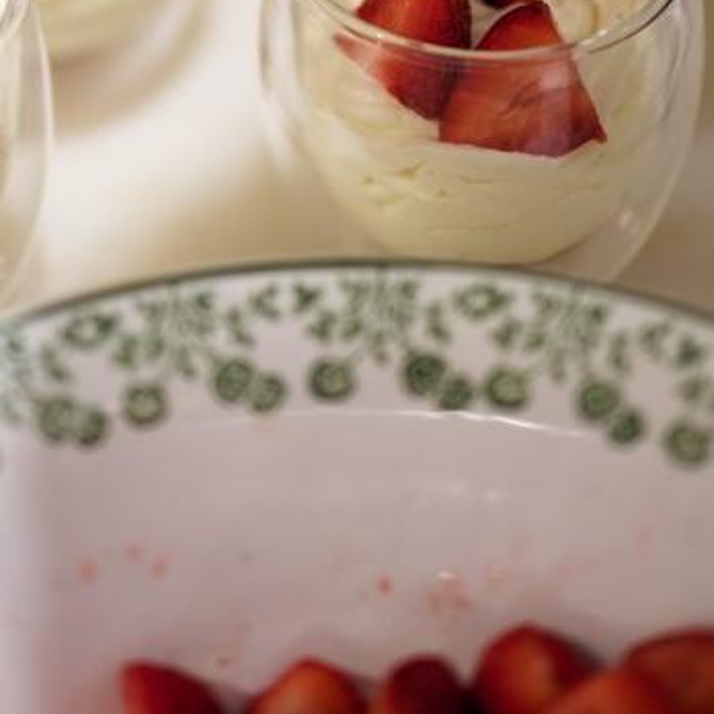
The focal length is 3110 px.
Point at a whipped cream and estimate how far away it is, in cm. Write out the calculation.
Position in the image: (470, 177)
Endpoints: (323, 177), (659, 115)
Size in the image = sqrt((659 - 323)^2 + (177 - 115)^2) = 342 px
Actual size: about 6.7 cm
Depth = focal length * actual size / size in the image = 3110 * 6.7 / 342 = 60.9 cm
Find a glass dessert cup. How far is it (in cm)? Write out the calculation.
Position in the image: (470, 179)
Endpoints: (261, 68), (692, 109)
Size in the image = sqrt((692 - 261)^2 + (109 - 68)^2) = 433 px
Actual size: about 8.6 cm
Depth = focal length * actual size / size in the image = 3110 * 8.6 / 433 = 61.8 cm
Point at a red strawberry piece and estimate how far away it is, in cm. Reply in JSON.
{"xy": [419, 19], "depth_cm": 60.6}
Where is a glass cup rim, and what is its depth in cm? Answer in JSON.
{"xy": [487, 54], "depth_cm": 58.7}
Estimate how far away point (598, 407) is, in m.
0.57
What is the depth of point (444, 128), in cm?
59.7
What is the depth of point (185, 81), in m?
0.72
